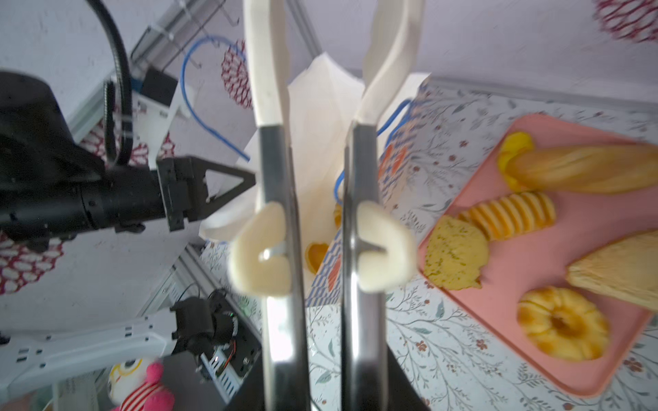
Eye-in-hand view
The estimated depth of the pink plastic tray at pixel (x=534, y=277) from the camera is 35.9cm.
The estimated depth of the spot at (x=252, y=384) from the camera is 6.1cm.
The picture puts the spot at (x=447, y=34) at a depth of 52.6cm.
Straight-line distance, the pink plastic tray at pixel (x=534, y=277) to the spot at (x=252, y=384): 46.0cm.
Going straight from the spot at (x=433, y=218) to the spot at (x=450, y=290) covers 13.0cm.
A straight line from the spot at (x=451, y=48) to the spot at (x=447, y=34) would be 3.2cm long.
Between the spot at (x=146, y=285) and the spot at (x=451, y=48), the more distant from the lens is the spot at (x=146, y=285).
